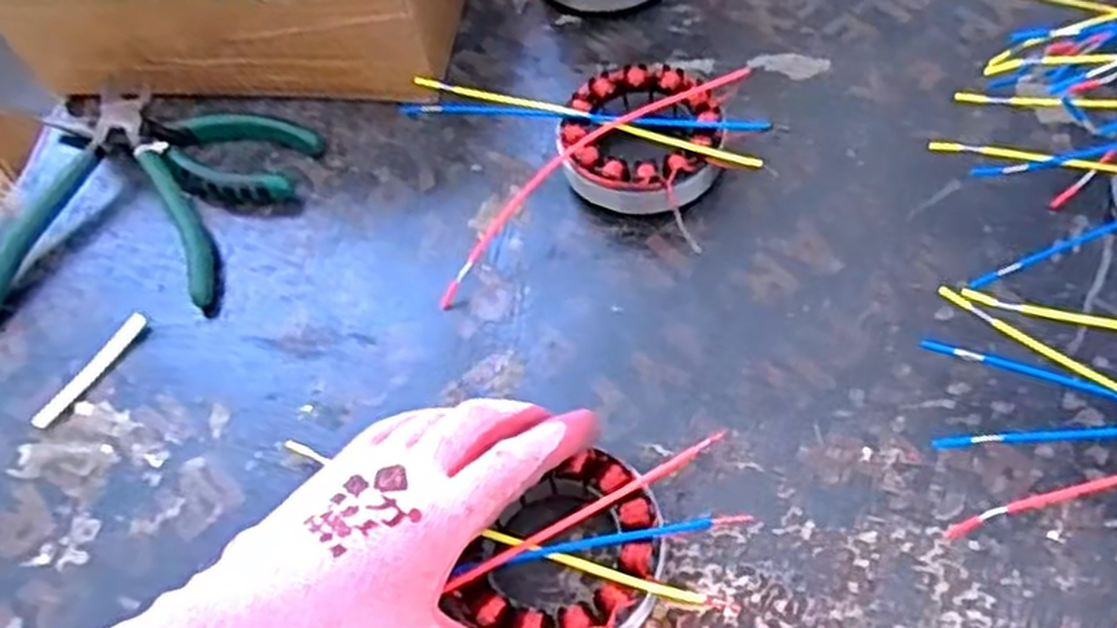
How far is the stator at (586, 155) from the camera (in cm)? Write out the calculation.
Edges: (417, 79), (748, 77)
Actual size ≈ 17.5 cm
Size in the image = sqrt((748 - 417)^2 + (79 - 77)^2) = 331 px
Focal length ≈ 930 px
Distance from the camera = focal length * actual size / size in the image = 930 * 17.5 / 331 = 49.2 cm
